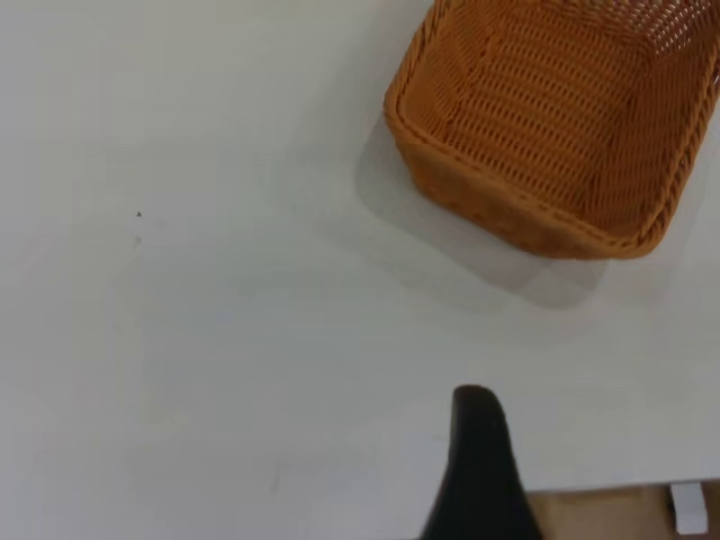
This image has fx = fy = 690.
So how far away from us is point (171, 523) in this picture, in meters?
~0.396 m

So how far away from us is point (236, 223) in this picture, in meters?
~0.487 m

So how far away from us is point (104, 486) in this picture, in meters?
~0.398 m

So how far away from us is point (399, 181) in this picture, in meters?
~0.527 m

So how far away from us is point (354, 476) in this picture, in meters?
~0.426 m

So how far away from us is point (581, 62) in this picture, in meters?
~0.568 m

